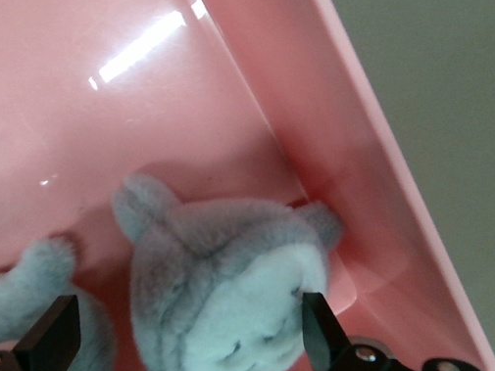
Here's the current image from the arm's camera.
[INFO] the plush toy at 223,269 side relative to gripper (left/right): right
[INFO] the pink bin at 77,58 forward distance from tips along the gripper's pointing direction: 3.0 centimeters
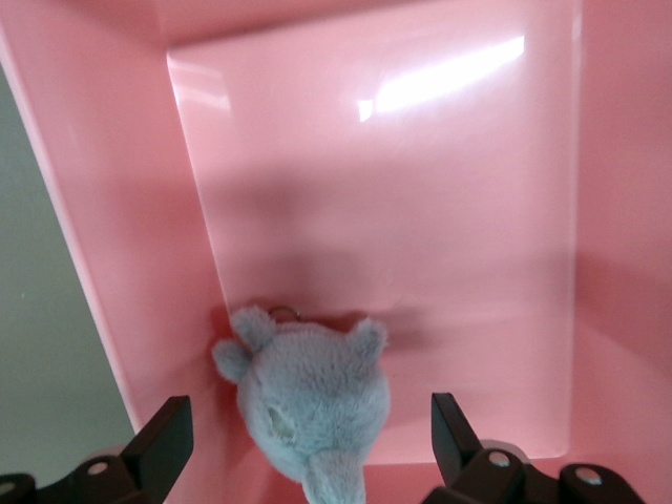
[INFO] the pink bin at 446,168 side relative to gripper (left/right): right
[INFO] the plush toy at 313,393 forward distance from tips along the gripper's pointing direction: 4.6 centimeters
